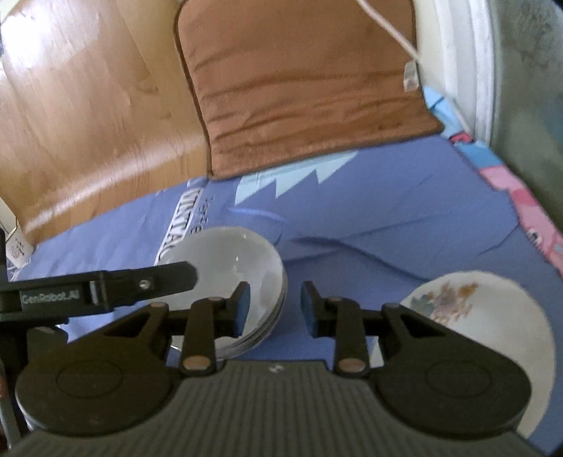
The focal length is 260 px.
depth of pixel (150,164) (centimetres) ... 45
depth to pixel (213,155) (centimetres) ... 42
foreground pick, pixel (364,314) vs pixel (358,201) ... pixel (364,314)
